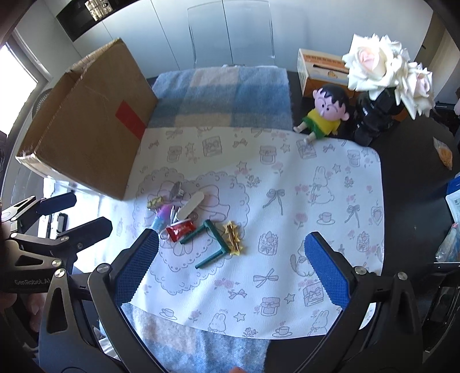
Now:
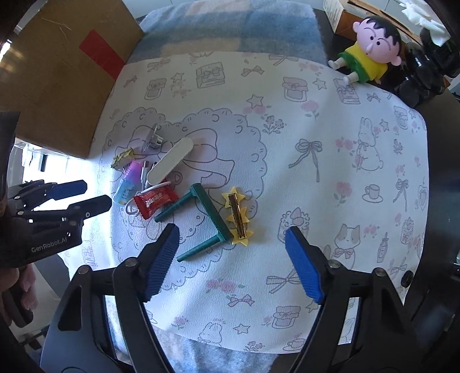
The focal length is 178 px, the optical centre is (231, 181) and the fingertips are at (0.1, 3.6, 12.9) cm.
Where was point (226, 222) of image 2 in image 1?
[226, 242]
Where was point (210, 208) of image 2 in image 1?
[216, 234]
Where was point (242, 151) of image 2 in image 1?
[234, 199]
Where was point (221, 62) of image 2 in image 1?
[219, 136]
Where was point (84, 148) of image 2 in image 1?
[120, 192]
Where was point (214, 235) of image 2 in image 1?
[219, 250]
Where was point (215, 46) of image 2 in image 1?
[214, 121]
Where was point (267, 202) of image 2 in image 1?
[250, 229]
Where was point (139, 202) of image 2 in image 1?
[170, 231]
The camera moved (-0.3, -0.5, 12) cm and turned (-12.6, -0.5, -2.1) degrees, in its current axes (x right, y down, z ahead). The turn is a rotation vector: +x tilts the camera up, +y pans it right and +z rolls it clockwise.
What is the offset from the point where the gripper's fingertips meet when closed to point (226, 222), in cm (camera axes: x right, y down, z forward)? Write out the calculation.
In image 1: (226, 242)
Lens distortion: too large to triangulate
Depth by eye ~ 17.4 cm
Right of the camera ~ -0.4 cm
Down from the camera ~ 4.2 cm
Offset = (right, down, depth) - fingertips = (-0.4, 4.2, 17.4) - (0.1, 3.6, 12.9) = (-0.5, 0.6, 4.5) cm
Would closing now pinch that exact spot? no
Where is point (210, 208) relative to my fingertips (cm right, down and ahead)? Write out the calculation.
In image 1: (216, 234)
Lens distortion: too large to triangulate
Depth by eye ~ 17.1 cm
Right of the camera = (x - centre x) * depth / focal length = (210 - 231) * 17.1 / 178 = -2.0 cm
Down from the camera = (y - centre y) * depth / focal length = (208 - 181) * 17.1 / 178 = 2.6 cm
Offset = (right, down, depth) - fingertips = (-2.0, 2.6, 17.1) - (0.1, 3.6, 12.9) = (-2.1, -1.0, 4.2) cm
Would closing now pinch that exact spot? no
